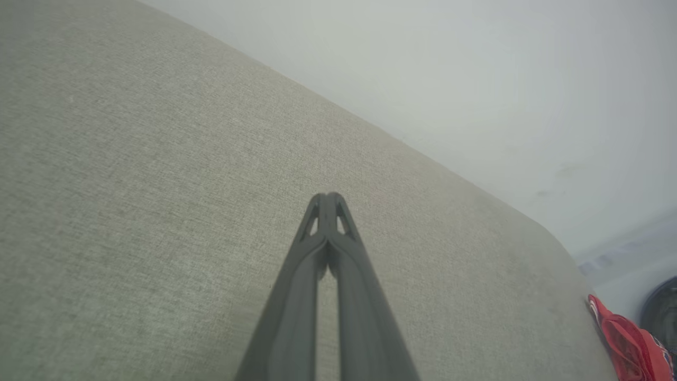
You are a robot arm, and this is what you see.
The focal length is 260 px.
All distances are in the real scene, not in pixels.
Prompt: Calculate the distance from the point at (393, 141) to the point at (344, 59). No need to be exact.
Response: 24 cm.

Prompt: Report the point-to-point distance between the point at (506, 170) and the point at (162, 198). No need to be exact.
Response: 82 cm.

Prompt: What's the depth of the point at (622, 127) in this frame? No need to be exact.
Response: 64 cm.

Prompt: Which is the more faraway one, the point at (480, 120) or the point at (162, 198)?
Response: The point at (480, 120).

